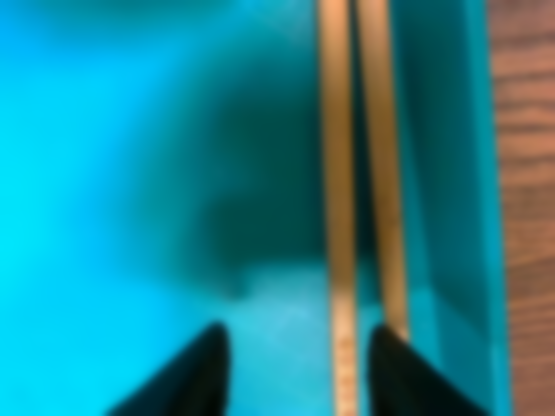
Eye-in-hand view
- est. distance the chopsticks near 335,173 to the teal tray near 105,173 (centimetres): 6.1
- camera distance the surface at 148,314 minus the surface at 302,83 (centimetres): 2.3
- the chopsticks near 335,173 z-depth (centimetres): 9.1
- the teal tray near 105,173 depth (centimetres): 10.3
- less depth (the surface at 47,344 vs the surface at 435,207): surface at 435,207
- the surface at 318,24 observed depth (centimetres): 8.5
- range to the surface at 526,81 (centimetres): 8.9
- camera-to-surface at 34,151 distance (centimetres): 10.2
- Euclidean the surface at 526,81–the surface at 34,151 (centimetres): 12.8
